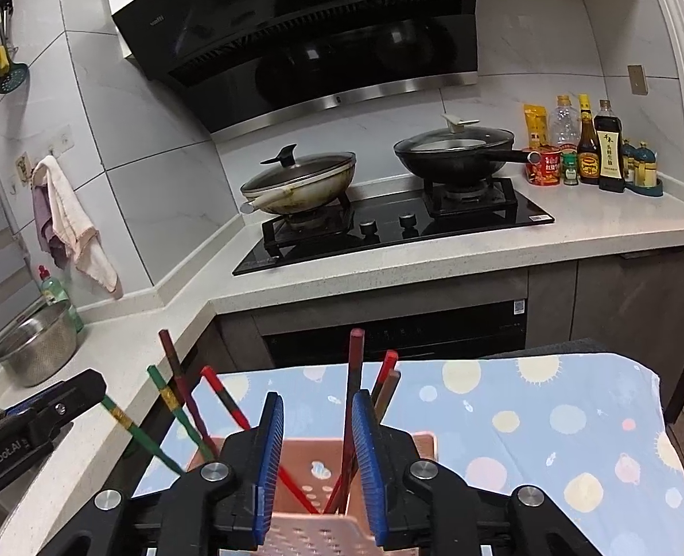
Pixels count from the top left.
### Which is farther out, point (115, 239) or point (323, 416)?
point (115, 239)

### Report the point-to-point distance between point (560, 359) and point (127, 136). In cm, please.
approximately 98.5 cm

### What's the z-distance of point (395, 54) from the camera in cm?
approximately 87.5 cm

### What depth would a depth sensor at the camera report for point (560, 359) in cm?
approximately 40.6 cm

